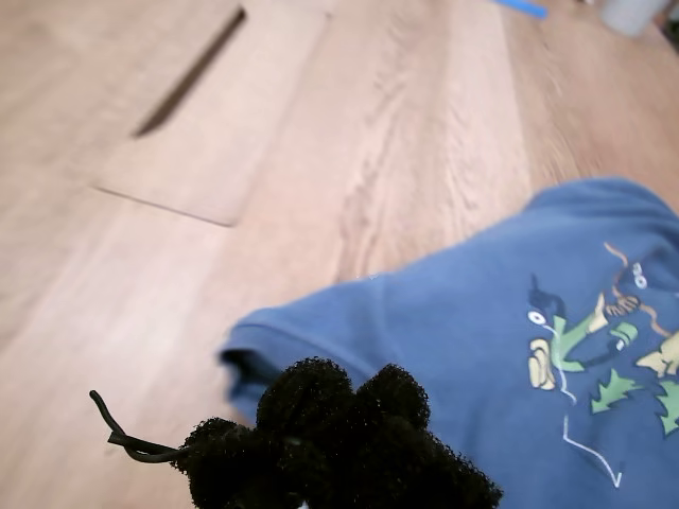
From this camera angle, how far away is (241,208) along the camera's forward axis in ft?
0.742

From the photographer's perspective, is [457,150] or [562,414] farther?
[457,150]

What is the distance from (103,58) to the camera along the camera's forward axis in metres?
0.270

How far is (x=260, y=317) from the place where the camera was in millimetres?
161

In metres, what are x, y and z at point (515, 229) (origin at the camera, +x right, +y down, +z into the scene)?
(0.100, -0.012, 0.201)

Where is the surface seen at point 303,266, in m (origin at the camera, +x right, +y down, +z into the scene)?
(-0.017, 0.009, 0.214)

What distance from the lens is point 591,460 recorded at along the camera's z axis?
0.145m

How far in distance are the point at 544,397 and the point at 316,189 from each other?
17.3cm

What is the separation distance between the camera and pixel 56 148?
8.59 inches

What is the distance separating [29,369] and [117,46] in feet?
0.804

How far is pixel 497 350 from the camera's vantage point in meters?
0.161

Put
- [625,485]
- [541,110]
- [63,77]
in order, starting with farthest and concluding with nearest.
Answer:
[541,110], [63,77], [625,485]

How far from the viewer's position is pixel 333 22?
0.372 m

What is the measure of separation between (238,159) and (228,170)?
12 millimetres

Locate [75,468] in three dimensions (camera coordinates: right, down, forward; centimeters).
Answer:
(-9.9, 8.4, 14.1)

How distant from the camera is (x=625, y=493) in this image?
0.140 meters

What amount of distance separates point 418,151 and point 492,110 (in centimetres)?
11.2

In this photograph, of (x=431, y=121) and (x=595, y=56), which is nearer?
(x=431, y=121)

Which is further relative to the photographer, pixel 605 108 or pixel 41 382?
pixel 605 108

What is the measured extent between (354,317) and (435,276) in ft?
0.152

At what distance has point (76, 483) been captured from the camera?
0.456 feet

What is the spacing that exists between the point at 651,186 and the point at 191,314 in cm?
40.1

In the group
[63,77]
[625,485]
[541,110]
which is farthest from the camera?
[541,110]
